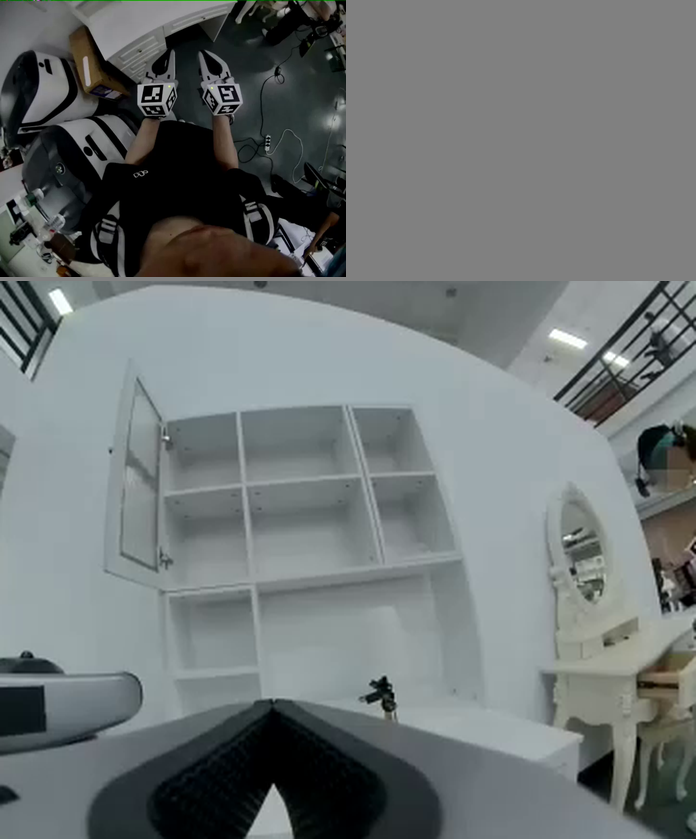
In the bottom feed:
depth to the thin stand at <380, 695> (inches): 30.6
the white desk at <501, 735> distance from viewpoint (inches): 28.2
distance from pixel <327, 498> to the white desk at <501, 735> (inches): 37.7
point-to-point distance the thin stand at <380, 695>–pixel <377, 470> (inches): 36.3
